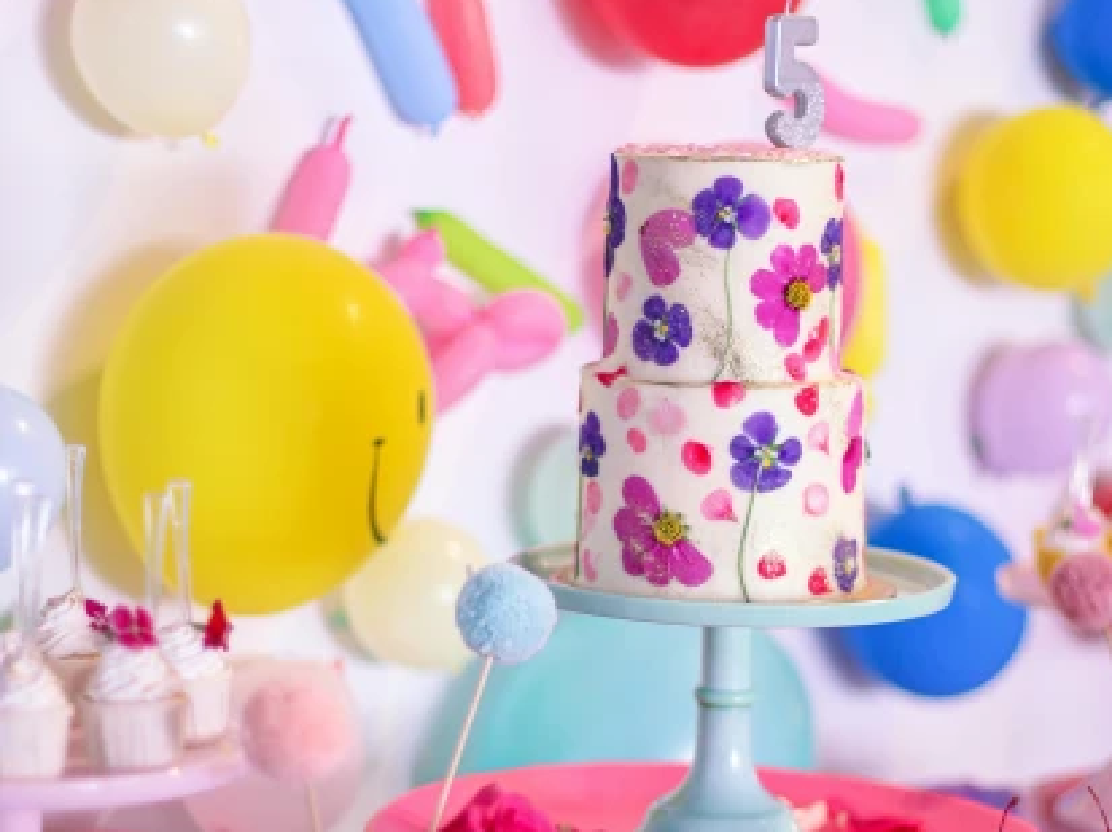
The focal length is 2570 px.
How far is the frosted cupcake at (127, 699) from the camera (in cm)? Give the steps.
Opposite edges: (133, 605), (133, 772)
Actual size ≈ 9.9 cm
Size in pixels = 772 - 605 = 167 px
Depth = focal length × actual size / size in pixels = 2570 × 9.9 / 167 = 152.4 cm
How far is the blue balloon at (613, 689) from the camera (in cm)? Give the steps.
Opposite edges: (434, 712), (810, 697)
Actual size ≈ 37.4 cm
Size in pixels = √((810 - 434)² + (712 - 697)²) = 376 px
Depth = focal length × actual size / size in pixels = 2570 × 37.4 / 376 = 255.6 cm
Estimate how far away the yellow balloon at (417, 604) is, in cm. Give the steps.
Opposite edges: (420, 517), (421, 672)
Actual size ≈ 14.7 cm
Size in pixels = √((421 - 420)² + (672 - 517)²) = 155 px
Depth = focal length × actual size / size in pixels = 2570 × 14.7 / 155 = 243.7 cm
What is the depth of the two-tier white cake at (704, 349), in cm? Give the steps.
Opposite edges: (721, 147), (721, 602)
Actual size ≈ 34.0 cm
Size in pixels = 602 - 147 = 455 px
Depth = focal length × actual size / size in pixels = 2570 × 34.0 / 455 = 192.0 cm
